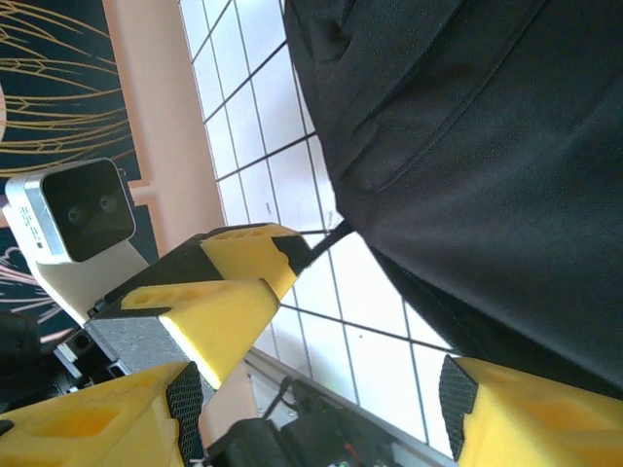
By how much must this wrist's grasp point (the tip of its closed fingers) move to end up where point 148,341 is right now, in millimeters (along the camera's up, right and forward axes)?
(-4, -62, 48)

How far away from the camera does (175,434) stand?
0.079m

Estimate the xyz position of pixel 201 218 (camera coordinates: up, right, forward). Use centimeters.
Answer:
(3.4, -19.6, 68.4)

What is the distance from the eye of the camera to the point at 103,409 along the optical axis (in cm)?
7.0

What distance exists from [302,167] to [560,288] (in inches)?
12.58

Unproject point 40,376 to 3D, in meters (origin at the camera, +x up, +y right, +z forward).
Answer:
(-0.073, -0.143, 0.200)

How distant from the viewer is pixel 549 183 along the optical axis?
121 millimetres

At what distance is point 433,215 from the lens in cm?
15.5

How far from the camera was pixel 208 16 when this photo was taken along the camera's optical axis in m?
0.541

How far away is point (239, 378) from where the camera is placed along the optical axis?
740 mm

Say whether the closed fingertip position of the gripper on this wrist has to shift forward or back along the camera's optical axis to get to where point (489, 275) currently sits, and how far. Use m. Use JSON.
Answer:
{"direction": "forward", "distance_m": 0.051}

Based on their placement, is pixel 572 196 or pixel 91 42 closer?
pixel 572 196

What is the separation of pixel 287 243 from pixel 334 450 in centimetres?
33.0

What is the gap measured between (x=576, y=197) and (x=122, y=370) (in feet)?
0.582

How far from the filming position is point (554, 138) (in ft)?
0.379

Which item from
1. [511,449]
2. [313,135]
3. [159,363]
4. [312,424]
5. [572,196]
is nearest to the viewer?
[511,449]

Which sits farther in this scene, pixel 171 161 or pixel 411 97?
pixel 171 161

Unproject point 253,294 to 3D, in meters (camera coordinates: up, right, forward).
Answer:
(-0.021, -0.022, 0.144)

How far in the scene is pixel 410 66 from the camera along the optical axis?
147 mm

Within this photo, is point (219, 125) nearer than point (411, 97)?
No

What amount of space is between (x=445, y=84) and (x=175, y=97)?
2.078ft

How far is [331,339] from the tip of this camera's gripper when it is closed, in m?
0.363

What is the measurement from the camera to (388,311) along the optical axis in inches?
13.68

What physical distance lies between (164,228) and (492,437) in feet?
2.158

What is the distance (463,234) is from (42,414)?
13.8 centimetres

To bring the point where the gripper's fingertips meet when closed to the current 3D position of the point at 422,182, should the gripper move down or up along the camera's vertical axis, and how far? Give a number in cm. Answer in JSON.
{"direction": "up", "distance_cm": 5.7}

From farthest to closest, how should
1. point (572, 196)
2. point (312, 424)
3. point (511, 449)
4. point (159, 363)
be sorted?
point (312, 424) → point (159, 363) → point (572, 196) → point (511, 449)
